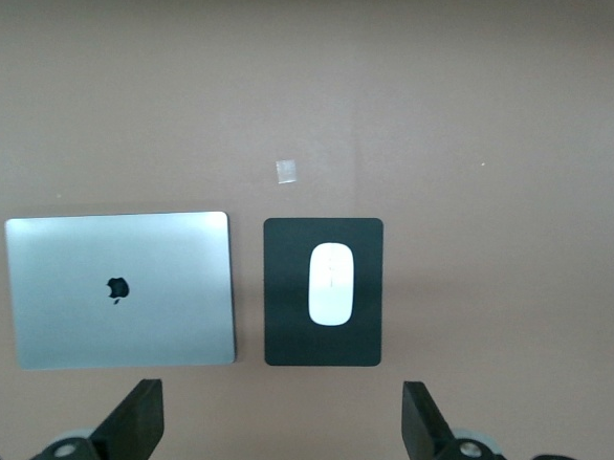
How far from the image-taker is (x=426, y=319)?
22.09 inches

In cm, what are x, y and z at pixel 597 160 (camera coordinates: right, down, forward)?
(39.2, -9.3, 54.2)

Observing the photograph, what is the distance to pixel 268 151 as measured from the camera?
549 mm

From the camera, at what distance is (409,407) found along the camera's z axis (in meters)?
0.140

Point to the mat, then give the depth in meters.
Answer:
[286,343], 0.566 meters

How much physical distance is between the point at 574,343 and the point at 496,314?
11.9 centimetres

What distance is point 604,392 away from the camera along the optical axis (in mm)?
564

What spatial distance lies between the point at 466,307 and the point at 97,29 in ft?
2.050

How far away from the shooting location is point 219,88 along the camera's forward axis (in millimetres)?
544

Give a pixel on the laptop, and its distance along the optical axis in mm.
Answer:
(118,289), 557 mm

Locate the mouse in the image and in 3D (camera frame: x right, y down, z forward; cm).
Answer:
(329, 283), at (3.1, 7.4, 55.9)

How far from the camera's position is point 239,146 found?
54.9cm

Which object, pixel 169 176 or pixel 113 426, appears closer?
pixel 113 426

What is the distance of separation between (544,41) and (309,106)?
32.0cm

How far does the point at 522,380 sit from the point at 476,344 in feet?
0.283

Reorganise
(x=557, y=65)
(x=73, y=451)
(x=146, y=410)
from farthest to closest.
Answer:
1. (x=557, y=65)
2. (x=146, y=410)
3. (x=73, y=451)

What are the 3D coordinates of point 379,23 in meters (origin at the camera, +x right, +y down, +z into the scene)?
(0.096, -0.271, 0.535)

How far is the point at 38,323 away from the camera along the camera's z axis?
564 millimetres

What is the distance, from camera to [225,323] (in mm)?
557

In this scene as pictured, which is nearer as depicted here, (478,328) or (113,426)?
(113,426)
